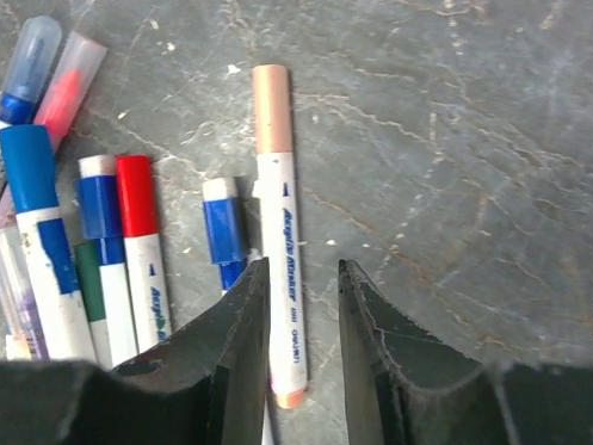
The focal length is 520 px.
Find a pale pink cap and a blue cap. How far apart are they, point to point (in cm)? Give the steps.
Pale pink cap: at (272, 103), depth ≈ 18.1 cm
Blue cap: at (29, 165), depth ≈ 18.3 cm
Offset in the image plane ≈ 9.0 cm
Depth offset = 18.3 - 18.1 = 0.2 cm
Straight-line distance = √(offset in the image plane² + depth offset²) = √(9.0² + 0.2²) = 9.0 cm
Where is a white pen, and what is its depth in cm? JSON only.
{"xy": [39, 31], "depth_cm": 19.5}
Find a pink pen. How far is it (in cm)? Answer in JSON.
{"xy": [82, 55], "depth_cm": 19.2}
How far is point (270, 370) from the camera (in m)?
0.191
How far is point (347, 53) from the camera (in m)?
0.180
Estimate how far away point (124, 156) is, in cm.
20.0
